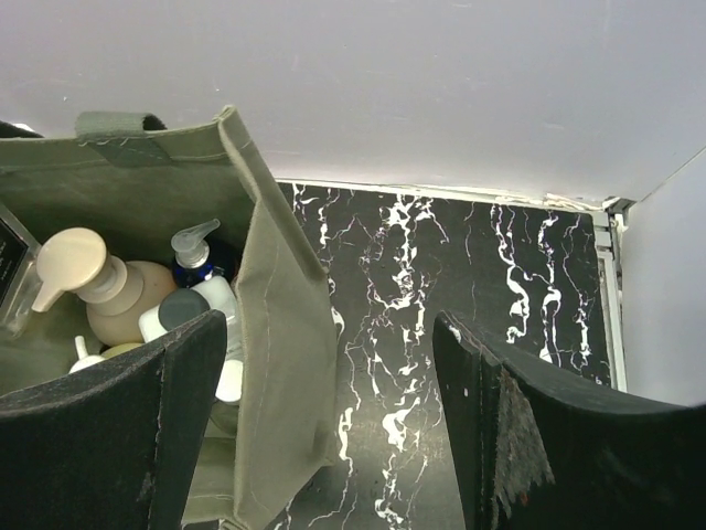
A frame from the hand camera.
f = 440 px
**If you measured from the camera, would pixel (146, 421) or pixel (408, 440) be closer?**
pixel (146, 421)

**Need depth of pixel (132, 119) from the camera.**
9.0 in

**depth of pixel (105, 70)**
18.3 in

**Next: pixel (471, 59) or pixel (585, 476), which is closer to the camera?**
pixel (585, 476)

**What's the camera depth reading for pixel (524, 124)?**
18.9 in

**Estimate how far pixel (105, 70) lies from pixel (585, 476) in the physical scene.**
22.0 in

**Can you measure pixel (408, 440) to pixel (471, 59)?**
15.2 in

